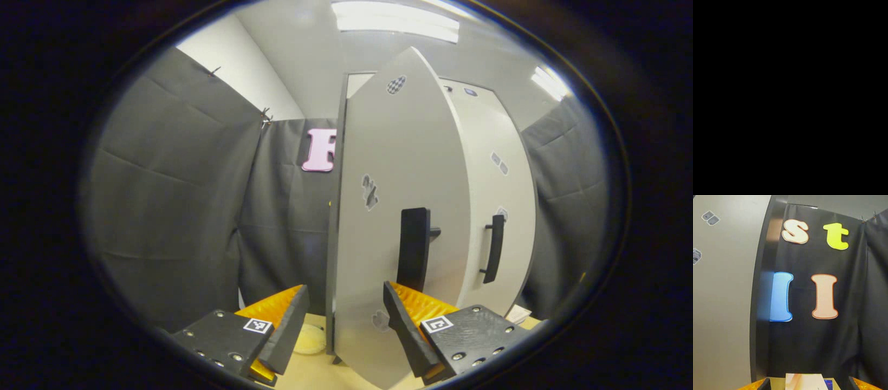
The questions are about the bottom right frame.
proximity winner the cabinet at pixel (722, 278) vs the spot at pixel (791, 312): the cabinet at pixel (722, 278)
the spot at pixel (703, 362) distance from lens: 37.2 centimeters
the spot at pixel (870, 268) observed depth: 100.8 centimeters
